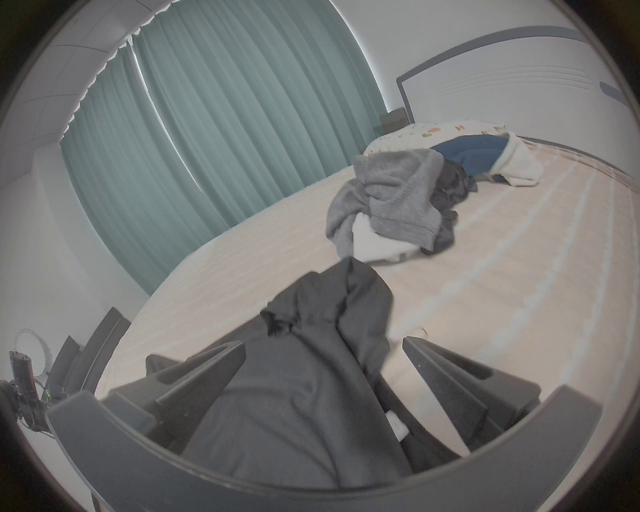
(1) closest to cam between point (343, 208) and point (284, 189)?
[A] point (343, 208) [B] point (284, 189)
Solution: A
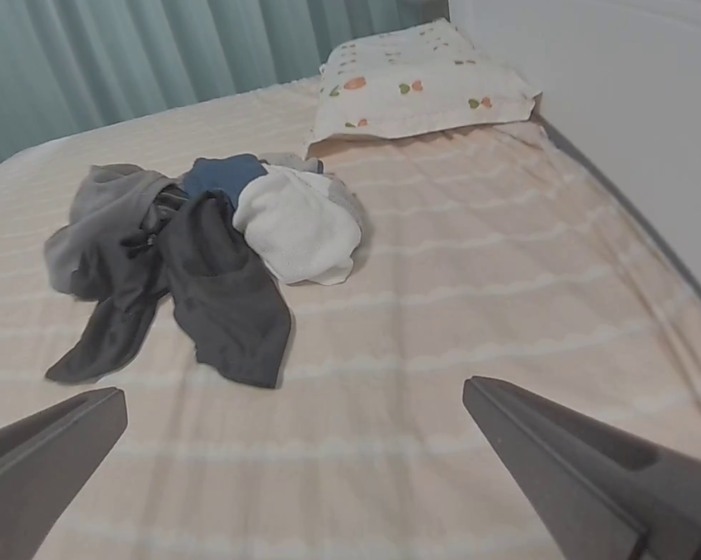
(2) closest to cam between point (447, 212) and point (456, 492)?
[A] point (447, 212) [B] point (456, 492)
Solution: B
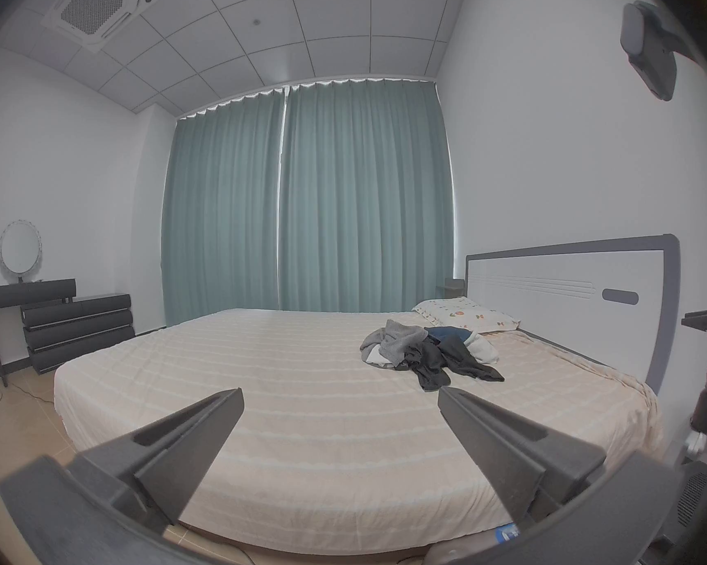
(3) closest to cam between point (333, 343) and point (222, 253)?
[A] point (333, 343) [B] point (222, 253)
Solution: A
